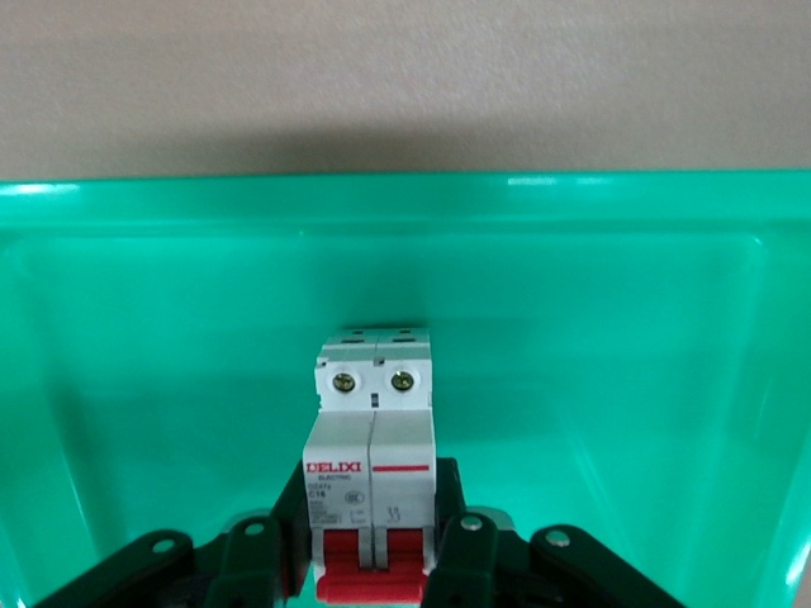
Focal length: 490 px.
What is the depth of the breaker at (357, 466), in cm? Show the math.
True size ≈ 3.7 cm
Edge pixels: (304, 466), (435, 466)
Size in pixels = 435 - 304 = 131 px
Distance = focal length * true size / size in pixels = 490 * 3.7 / 131 = 13.8 cm
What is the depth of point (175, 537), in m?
0.110
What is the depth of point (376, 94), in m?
0.160
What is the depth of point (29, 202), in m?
0.155
